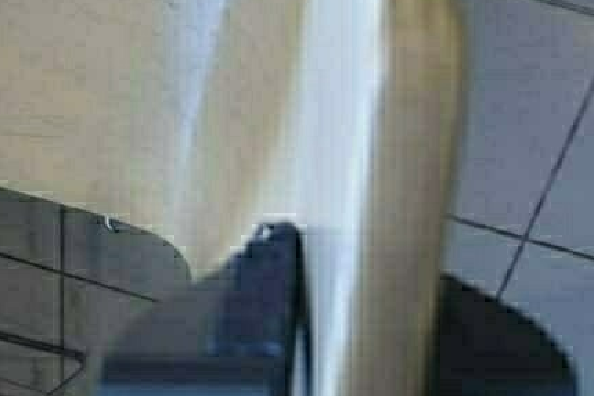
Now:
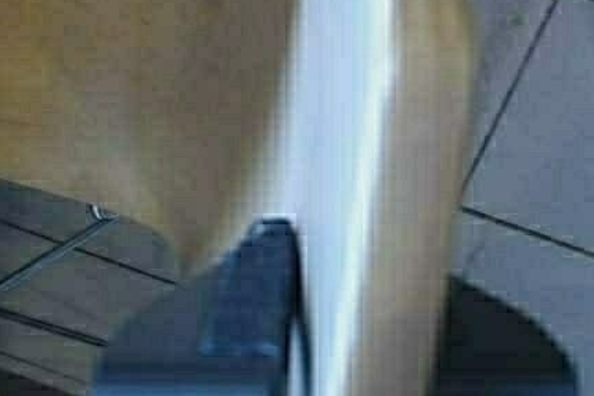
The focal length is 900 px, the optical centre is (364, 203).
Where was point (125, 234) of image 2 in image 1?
[12, 225]
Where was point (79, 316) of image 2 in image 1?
out of view
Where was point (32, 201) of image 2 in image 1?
out of view
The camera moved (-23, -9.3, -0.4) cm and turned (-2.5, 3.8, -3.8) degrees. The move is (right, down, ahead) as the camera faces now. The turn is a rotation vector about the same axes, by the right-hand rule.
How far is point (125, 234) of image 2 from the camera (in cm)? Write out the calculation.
In image 1: (12, 225)
Lens distortion: small
With the camera's turn undone = (12, 225) rotated by (2.5, -3.8, 3.8) degrees = (-58, 160)
Parallax in x = -58 - 125 = -183 px
Pixels from centre = -58 - 364 = -422 px
Depth = (focal length · move right - pixels from centre · move ahead) / parallax = (900 · (-23) - (-422) · (-0.4)) / (-183) = (-20700 - 168.8) / (-183) = -20868.8 / (-183) = 114.0 cm
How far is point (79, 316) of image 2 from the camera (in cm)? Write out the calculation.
In image 1: out of view, so can't triangulate
Depth by eye ≈ 123.7 cm
